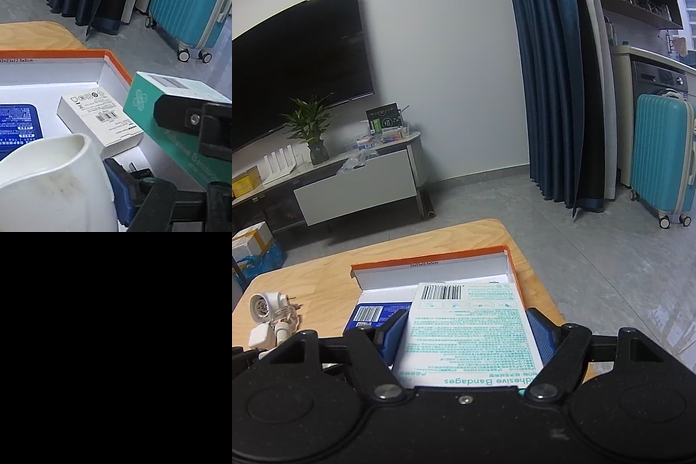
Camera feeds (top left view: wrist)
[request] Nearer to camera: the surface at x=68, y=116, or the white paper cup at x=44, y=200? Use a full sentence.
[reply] Between the surface at x=68, y=116 and the white paper cup at x=44, y=200, the one more in the foreground is the white paper cup at x=44, y=200.
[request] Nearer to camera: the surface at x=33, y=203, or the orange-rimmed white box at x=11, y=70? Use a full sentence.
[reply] Between the surface at x=33, y=203 and the orange-rimmed white box at x=11, y=70, the one more in the foreground is the surface at x=33, y=203.
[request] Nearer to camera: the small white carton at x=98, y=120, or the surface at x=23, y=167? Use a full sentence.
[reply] Between the small white carton at x=98, y=120 and the surface at x=23, y=167, the one more in the foreground is the surface at x=23, y=167.
